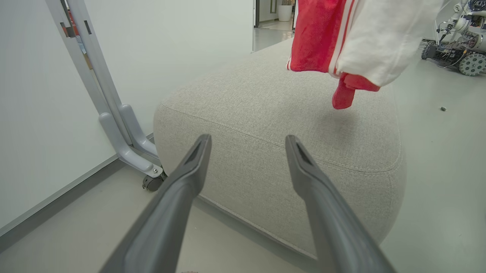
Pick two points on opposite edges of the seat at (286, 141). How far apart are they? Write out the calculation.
Physical size: about 48.3 cm
Edge pixels: (177, 90), (403, 196)
Size in pixels = sqrt((403 - 177)^2 + (196 - 90)^2) = 250 px
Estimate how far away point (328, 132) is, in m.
0.303
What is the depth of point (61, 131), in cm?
49.4
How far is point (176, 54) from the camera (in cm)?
75.8
